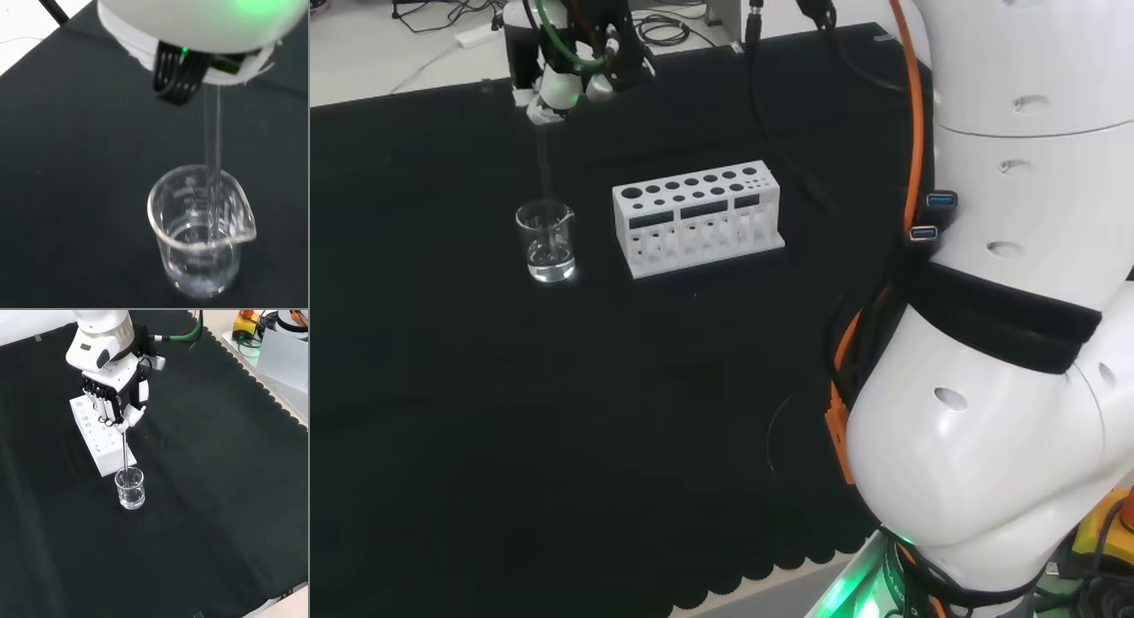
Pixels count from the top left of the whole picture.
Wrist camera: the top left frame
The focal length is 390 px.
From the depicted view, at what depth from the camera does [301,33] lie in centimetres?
52.6

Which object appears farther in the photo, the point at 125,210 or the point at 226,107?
the point at 226,107

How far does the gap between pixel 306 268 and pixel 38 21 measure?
6.024 feet

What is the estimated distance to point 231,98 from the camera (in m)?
0.460

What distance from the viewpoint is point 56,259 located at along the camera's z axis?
0.353 metres

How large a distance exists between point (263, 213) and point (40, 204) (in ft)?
0.708

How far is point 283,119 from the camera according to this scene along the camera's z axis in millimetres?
430

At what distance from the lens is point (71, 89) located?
1.645ft

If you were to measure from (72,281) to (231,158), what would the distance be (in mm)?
193

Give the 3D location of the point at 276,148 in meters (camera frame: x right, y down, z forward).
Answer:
(0.127, -0.006, 0.405)

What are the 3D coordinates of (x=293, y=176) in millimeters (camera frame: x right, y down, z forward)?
(136, 22, 381)

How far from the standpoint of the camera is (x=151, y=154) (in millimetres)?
419

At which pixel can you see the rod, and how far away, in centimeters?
(214, 173), 28.4 centimeters

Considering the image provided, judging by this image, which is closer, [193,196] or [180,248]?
[180,248]

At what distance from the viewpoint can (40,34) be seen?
5.925 ft

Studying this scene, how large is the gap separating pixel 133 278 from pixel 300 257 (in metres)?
0.142

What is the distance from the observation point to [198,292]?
0.308 meters

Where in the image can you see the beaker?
[200,231]

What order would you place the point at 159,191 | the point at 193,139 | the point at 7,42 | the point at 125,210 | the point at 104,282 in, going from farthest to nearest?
the point at 7,42
the point at 193,139
the point at 125,210
the point at 104,282
the point at 159,191
